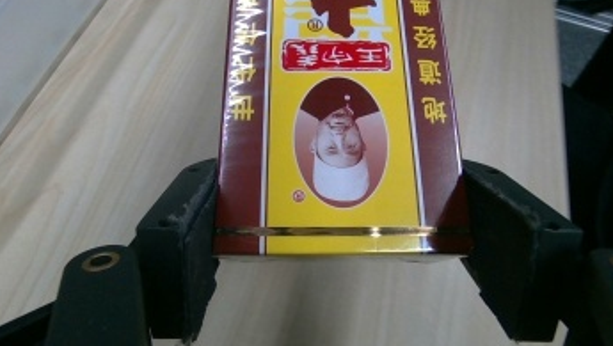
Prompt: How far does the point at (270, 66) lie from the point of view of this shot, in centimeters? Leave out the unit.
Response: 8.8

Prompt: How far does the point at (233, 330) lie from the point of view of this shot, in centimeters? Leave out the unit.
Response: 15.4

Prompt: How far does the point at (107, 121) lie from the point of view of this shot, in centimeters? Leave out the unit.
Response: 18.9

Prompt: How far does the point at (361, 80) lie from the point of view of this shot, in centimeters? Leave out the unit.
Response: 8.8

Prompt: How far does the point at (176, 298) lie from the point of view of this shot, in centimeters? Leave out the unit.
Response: 6.8

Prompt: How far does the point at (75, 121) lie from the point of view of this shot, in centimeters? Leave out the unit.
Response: 18.7

